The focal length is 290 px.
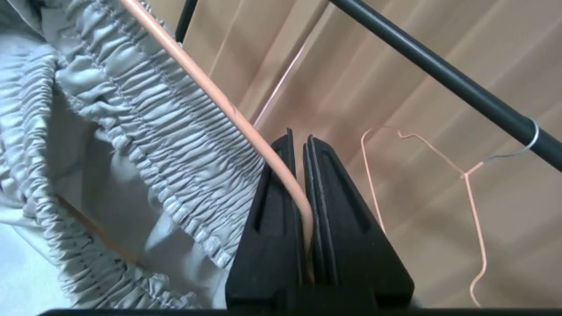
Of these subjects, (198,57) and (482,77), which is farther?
(198,57)

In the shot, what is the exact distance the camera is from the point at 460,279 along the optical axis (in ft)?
2.112

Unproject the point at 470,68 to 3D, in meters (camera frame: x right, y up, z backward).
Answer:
(0.339, 0.159, -0.500)

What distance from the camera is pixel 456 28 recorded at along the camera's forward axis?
484mm

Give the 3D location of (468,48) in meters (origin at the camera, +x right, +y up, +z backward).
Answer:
(0.330, 0.190, -0.490)

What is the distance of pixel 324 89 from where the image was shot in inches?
25.07

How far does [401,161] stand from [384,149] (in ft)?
0.145

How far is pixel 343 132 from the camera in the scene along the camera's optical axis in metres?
0.655

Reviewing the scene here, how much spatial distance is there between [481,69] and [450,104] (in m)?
0.075

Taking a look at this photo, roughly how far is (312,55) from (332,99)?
0.346 feet

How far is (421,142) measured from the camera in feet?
1.931

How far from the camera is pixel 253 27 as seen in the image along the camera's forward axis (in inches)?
25.76

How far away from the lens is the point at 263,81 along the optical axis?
70.5 centimetres

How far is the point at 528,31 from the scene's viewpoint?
0.440 metres

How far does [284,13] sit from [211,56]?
0.218 meters

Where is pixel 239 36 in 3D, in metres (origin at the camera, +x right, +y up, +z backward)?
(-0.095, 0.287, -0.669)

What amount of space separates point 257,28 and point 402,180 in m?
0.477

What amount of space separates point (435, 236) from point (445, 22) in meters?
0.443

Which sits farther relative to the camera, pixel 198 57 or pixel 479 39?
pixel 198 57

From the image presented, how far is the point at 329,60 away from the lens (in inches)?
23.90
